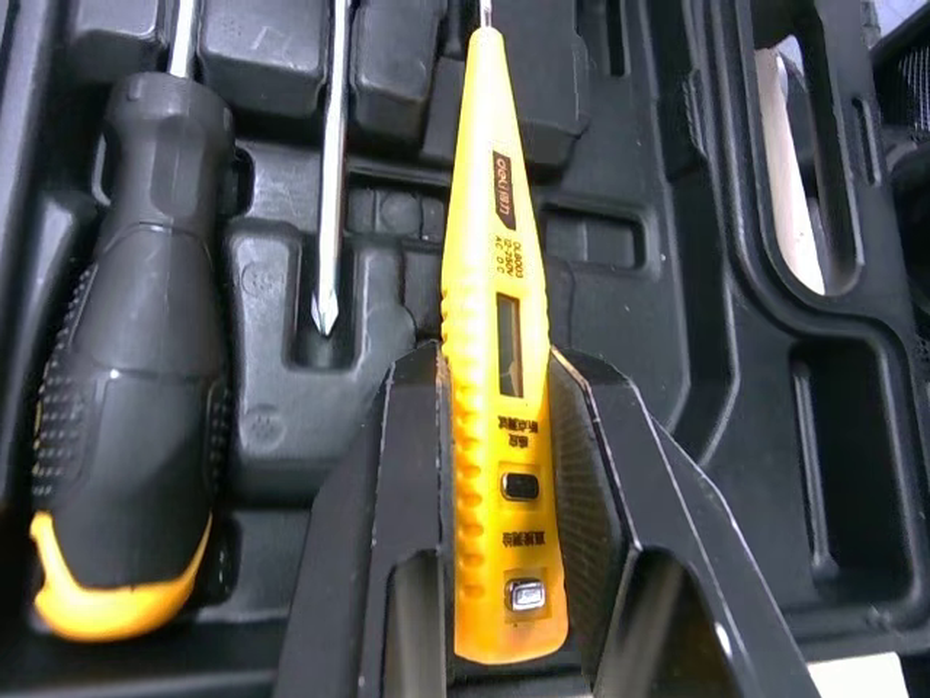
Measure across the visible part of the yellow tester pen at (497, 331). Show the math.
Real span ≈ 1.8 cm
Opposite edges: (442, 334), (548, 330)
Apparent span = √((548 - 442)² + (334 - 330)²) = 106 px
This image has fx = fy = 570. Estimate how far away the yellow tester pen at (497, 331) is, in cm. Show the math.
Depth = focal length · real span / apparent span = 570 · 1.8 / 106 = 9.7 cm
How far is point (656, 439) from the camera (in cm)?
6.8
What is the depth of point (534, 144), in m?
0.12
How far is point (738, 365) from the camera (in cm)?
12.5
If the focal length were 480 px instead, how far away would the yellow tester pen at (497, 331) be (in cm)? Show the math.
Depth = focal length · real span / apparent span = 480 · 1.8 / 106 = 8.2 cm
